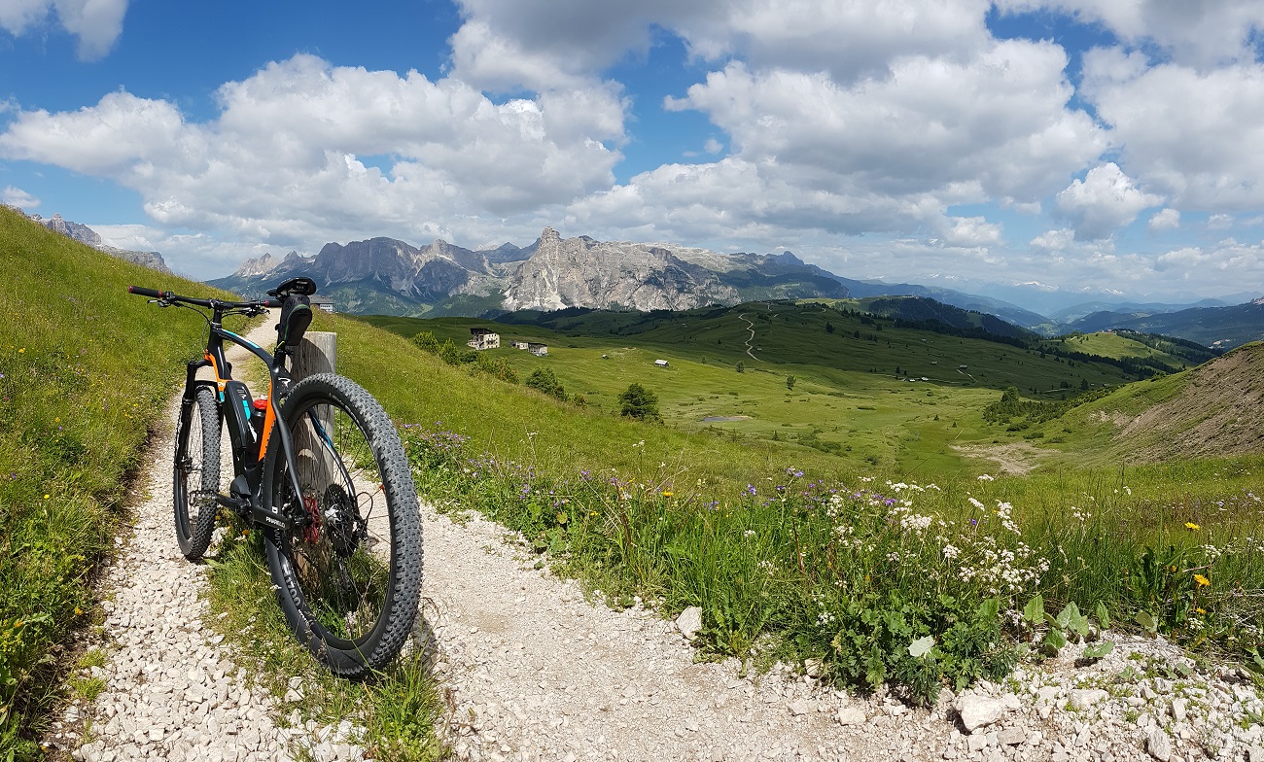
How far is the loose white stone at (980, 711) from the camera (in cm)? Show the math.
Opposite edges: (961, 722), (1004, 704)
Actual size ≈ 33.7 cm
Apparent size = √((1004 - 961)² + (722 - 704)²) = 47 px
Focal length ≈ 600 px
Depth = focal length × actual size / apparent size = 600 × 33.7 / 47 = 430.2 cm
